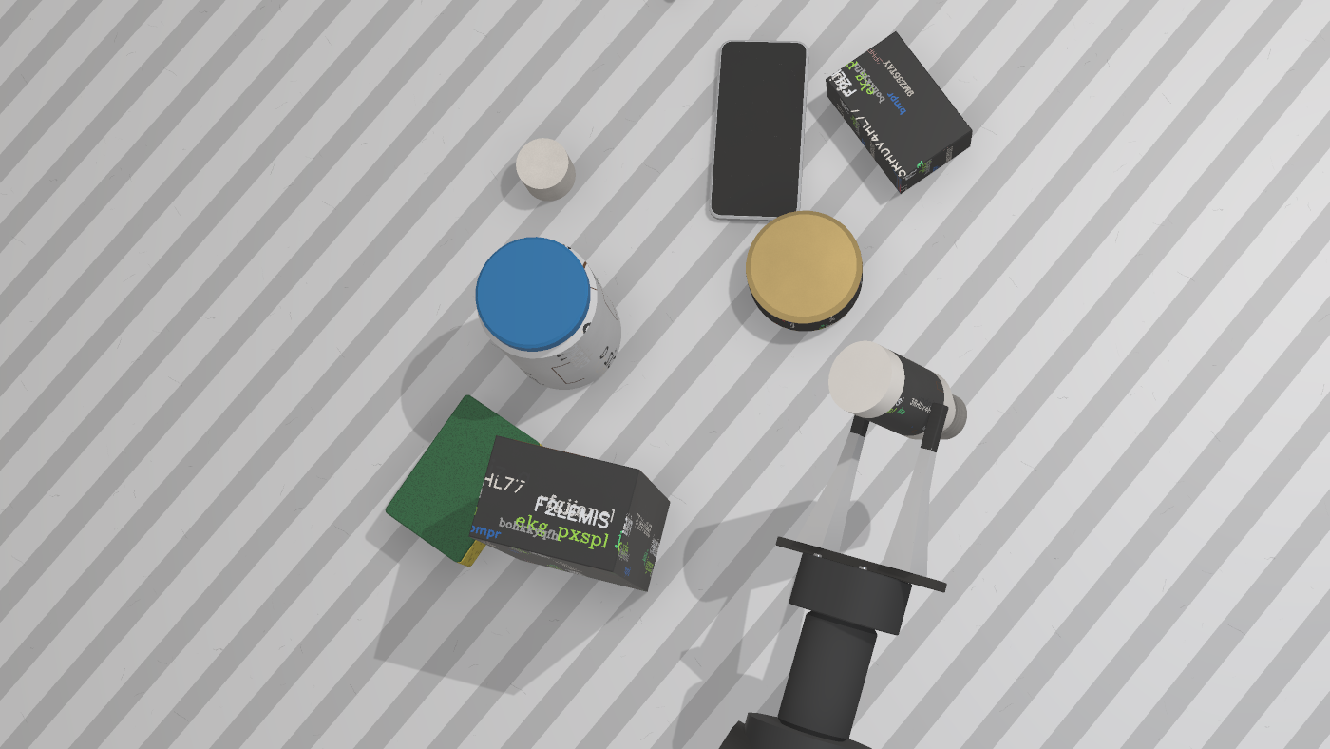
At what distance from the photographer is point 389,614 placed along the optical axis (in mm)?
1283

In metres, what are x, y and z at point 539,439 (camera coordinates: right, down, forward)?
(-0.094, 0.049, 1.295)

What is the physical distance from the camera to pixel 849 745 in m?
1.04

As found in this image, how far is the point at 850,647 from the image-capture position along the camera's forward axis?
41.07 inches

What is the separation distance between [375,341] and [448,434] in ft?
0.37

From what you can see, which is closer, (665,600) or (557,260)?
(557,260)

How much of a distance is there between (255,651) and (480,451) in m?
0.23

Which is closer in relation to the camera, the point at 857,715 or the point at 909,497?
the point at 909,497

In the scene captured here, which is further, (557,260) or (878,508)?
(878,508)

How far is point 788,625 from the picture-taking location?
1245 mm

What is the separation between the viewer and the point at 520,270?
117.7 cm

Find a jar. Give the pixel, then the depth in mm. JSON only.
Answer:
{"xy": [548, 313], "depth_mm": 1169}

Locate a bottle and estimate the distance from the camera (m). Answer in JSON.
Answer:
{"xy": [892, 391], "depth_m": 1.028}

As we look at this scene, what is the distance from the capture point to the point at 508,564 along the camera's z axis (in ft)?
4.20

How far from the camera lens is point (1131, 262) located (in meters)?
1.27

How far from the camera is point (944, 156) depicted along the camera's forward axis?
4.194 feet

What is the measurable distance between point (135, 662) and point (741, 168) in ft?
1.93

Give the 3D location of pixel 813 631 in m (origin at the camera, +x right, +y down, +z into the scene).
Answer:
(0.090, 0.156, 1.050)

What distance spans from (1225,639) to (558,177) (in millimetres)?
584
